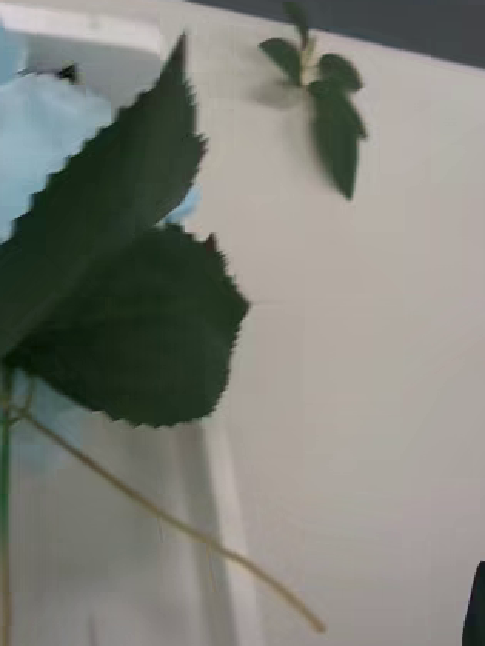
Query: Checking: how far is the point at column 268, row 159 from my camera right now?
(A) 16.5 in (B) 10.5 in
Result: A
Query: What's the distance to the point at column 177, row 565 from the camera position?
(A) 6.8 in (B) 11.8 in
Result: B
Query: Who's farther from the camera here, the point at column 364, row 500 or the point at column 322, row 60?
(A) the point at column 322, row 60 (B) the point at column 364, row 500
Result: A
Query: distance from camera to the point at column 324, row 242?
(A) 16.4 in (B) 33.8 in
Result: A
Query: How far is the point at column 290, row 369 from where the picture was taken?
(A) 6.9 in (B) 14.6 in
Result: B
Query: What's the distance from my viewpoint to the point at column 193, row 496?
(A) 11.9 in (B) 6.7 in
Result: A
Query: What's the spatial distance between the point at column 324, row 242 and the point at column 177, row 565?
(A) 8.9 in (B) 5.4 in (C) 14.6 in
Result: A
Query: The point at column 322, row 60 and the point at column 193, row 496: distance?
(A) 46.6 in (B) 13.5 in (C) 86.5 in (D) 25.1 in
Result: B
